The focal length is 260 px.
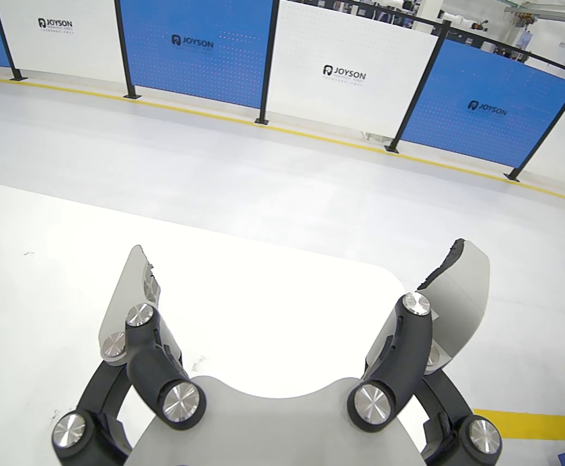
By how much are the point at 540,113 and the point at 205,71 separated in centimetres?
330.1

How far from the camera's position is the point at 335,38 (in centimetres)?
211.7

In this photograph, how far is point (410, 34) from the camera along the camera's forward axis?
6.724 feet

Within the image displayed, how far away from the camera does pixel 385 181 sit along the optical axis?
7.003ft

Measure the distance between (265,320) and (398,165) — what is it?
242.7cm

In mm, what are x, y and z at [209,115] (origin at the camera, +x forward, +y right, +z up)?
(2482, -739, 1109)

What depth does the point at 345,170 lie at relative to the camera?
7.061 ft

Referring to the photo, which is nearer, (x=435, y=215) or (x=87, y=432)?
(x=87, y=432)

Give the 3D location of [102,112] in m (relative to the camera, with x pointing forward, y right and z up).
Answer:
(2.249, -1.611, 1.054)

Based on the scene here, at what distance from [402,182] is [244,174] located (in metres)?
1.32

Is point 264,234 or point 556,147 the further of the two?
point 556,147

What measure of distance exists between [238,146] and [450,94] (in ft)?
6.74

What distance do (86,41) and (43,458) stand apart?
339.2cm

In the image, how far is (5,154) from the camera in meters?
1.67

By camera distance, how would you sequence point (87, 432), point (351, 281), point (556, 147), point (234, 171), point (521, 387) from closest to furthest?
point (87, 432) → point (351, 281) → point (521, 387) → point (234, 171) → point (556, 147)

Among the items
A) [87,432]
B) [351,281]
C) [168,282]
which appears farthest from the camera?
[351,281]

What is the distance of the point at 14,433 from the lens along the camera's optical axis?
0.24 metres

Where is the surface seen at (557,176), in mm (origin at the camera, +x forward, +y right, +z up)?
(2692, 3105, 632)

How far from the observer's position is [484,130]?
2.50 metres

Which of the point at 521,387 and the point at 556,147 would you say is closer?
the point at 521,387

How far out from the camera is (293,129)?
2.54 meters

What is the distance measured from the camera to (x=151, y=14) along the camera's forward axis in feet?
7.09

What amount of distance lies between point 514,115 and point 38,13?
4667 millimetres
